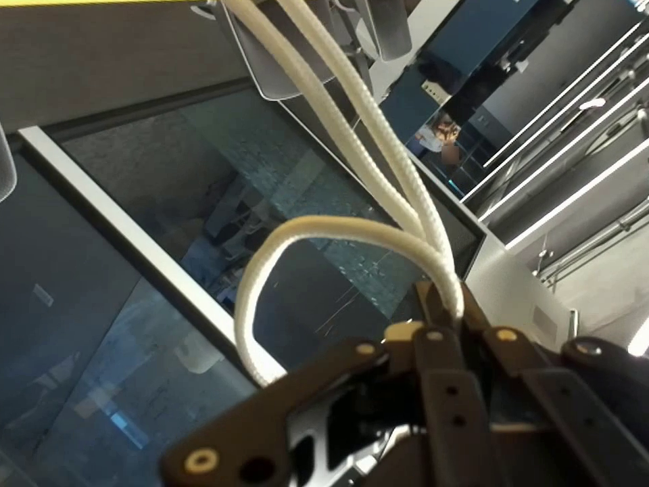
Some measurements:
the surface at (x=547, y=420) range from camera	0.09 m
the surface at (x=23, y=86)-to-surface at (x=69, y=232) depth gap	0.38 m
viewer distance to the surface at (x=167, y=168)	3.83 m
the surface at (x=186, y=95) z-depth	3.55 m
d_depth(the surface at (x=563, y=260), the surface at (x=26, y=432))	2.08 m
